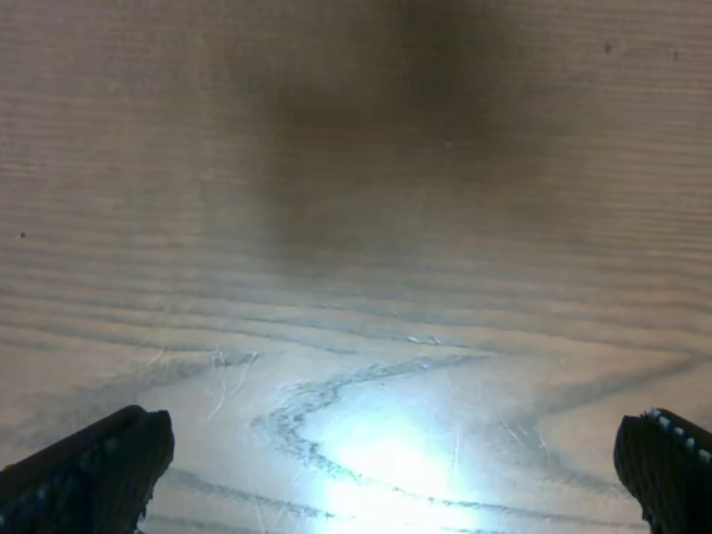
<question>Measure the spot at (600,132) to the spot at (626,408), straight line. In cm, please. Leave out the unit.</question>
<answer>13.7</answer>
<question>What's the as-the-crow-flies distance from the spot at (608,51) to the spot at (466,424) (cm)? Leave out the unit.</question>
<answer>19.3</answer>
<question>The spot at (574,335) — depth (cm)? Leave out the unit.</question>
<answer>22.7</answer>
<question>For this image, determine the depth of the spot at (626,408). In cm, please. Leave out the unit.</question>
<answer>22.9</answer>
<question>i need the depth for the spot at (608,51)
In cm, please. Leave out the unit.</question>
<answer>21.9</answer>
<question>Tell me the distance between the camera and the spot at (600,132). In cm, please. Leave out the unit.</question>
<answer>22.1</answer>
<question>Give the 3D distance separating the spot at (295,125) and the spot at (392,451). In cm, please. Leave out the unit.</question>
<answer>16.2</answer>
